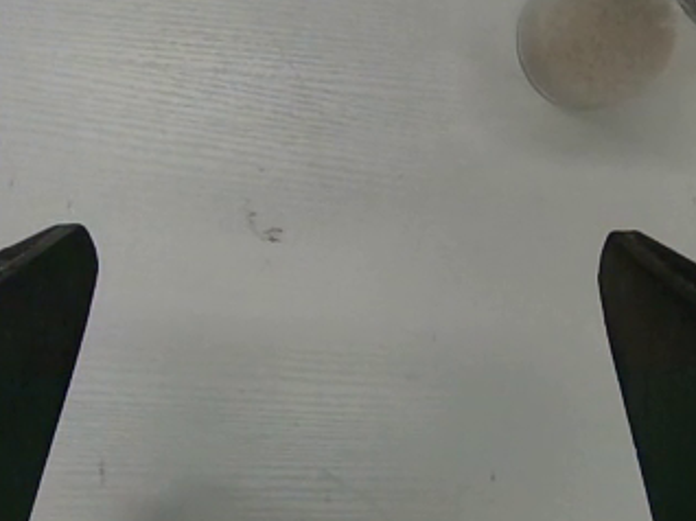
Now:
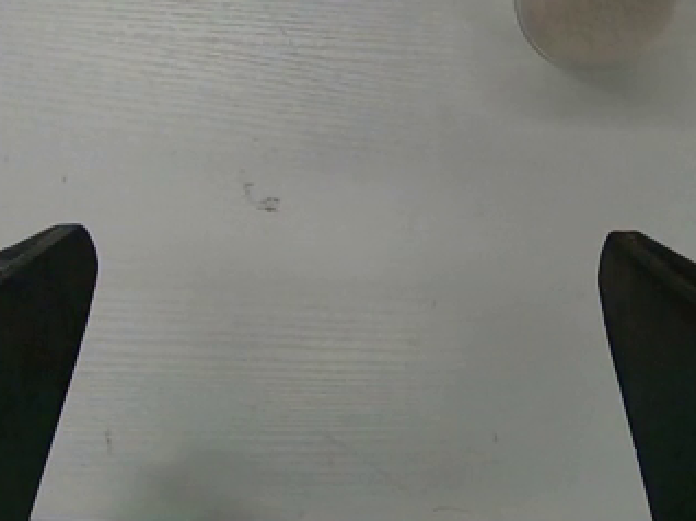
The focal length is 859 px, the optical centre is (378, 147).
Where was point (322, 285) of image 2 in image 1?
[323, 317]
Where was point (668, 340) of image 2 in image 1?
on the gripper
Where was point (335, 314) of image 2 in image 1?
[335, 346]
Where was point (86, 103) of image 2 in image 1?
[94, 130]
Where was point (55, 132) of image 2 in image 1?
[62, 157]
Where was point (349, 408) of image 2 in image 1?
[346, 442]
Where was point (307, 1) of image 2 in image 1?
[315, 35]
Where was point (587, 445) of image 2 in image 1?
[584, 486]
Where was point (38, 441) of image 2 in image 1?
on the gripper
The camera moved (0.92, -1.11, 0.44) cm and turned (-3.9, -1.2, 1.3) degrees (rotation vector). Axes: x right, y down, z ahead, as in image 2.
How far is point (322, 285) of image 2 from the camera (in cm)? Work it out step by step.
Same point in image 1: (323, 317)
Lens distortion: small
Without the rotation = (323, 317) rotated by (3.9, 1.2, -1.3) degrees = (345, 258)
Shift in y = 258 − 285 = -27 px
Pixels from centre = 258 − 147 = 111 px
Depth = (focal length × move down − pixels from centre × move ahead) / shift = (859 × (-1.11) − 111 × 0.44) / (-27) = (-953.49 − 48.84) / (-27) = -1002.33 / (-27) = 37.1 cm
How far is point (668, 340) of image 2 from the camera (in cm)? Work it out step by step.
Same point in image 1: it moves with the camera, so can't triangulate
Depth ≈ 11.7 cm
